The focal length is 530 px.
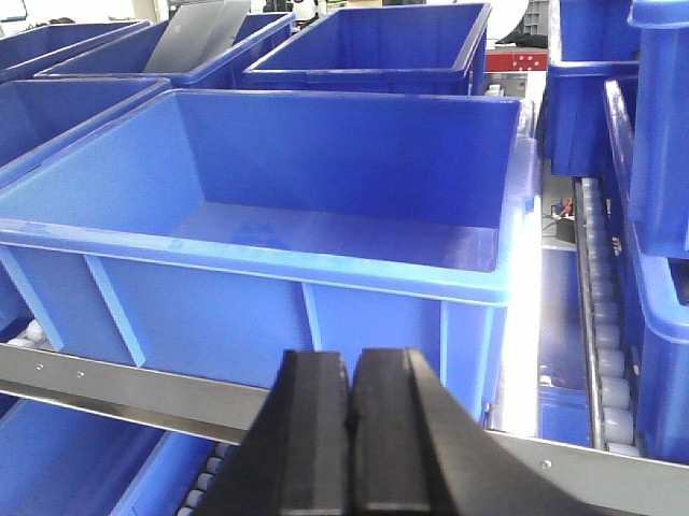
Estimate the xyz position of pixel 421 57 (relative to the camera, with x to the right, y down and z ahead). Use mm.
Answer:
(164, -382, 1130)

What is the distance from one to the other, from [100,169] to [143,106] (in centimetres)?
11.2

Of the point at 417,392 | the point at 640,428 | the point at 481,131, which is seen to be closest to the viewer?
the point at 417,392

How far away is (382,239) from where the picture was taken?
66.6 centimetres

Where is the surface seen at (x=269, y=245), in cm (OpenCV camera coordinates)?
(-9.3, 0.8, 67.7)

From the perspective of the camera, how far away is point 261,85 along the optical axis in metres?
0.839

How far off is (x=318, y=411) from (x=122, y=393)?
0.500m

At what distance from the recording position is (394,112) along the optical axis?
0.627 m

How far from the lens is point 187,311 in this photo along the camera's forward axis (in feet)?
1.460

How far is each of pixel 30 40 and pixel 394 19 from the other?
0.907 meters

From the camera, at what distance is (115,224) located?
638 millimetres

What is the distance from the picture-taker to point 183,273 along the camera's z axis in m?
0.418

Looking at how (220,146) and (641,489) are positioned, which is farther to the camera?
(220,146)

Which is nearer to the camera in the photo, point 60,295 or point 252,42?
point 60,295

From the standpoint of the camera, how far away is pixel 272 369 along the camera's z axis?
17.82 inches

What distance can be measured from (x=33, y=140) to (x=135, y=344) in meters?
0.621

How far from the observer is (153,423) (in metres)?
0.531

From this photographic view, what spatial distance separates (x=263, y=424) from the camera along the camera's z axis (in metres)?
0.092

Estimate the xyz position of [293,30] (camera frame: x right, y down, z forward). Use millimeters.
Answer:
(-113, -471, 1215)

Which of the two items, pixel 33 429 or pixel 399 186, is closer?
pixel 399 186

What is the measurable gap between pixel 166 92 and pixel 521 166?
48.2 centimetres

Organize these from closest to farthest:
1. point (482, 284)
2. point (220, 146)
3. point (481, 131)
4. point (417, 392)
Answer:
point (417, 392) → point (482, 284) → point (481, 131) → point (220, 146)
